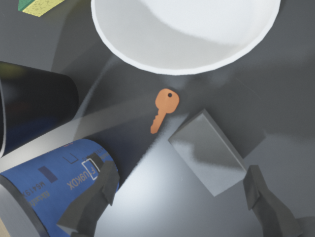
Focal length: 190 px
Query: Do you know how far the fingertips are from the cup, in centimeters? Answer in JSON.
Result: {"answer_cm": 12.1}
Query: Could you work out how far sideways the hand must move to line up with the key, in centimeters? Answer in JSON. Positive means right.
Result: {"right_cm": -1.6}
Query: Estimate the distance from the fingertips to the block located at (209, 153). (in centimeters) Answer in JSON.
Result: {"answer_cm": 2.5}
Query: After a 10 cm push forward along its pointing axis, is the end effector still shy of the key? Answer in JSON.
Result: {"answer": false}
